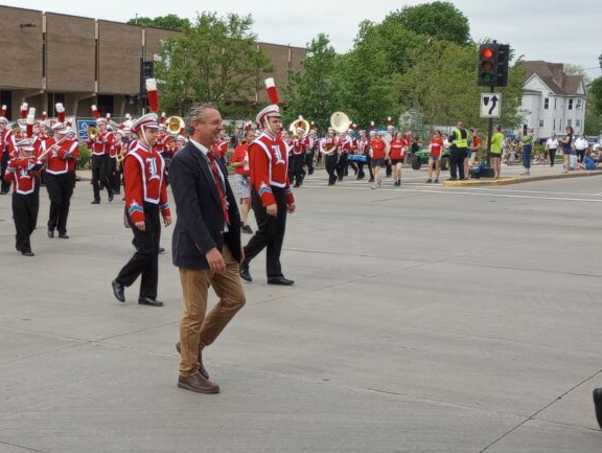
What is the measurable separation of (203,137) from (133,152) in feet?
14.4

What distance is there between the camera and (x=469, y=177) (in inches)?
1703

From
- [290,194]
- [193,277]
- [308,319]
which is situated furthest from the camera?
[290,194]

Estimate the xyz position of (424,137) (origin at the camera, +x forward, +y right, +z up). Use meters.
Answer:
(72.38, 7.82, 5.68)

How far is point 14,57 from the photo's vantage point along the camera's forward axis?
216ft

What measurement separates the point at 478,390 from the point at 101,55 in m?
68.0

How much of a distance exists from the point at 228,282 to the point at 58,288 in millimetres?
5075

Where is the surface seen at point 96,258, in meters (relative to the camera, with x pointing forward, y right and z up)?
(15.28, -2.87, -0.45)

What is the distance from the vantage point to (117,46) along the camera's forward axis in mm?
74681

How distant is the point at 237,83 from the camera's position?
66.5 meters

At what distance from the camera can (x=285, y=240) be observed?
18.3 metres

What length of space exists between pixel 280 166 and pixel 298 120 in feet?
57.7

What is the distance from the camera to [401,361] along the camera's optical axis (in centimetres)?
902

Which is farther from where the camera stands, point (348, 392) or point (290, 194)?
point (290, 194)

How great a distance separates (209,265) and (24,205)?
8.62 metres

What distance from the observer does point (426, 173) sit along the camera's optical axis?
50855 mm

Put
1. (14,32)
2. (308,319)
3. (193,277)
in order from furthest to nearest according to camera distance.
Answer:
(14,32), (308,319), (193,277)

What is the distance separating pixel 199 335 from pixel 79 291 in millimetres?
4781

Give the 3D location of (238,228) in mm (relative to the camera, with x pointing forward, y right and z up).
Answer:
(8291, -472, -15)

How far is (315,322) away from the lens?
10663mm

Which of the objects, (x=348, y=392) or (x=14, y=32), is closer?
(x=348, y=392)

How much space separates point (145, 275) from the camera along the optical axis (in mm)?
11500

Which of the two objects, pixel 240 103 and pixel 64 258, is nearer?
pixel 64 258
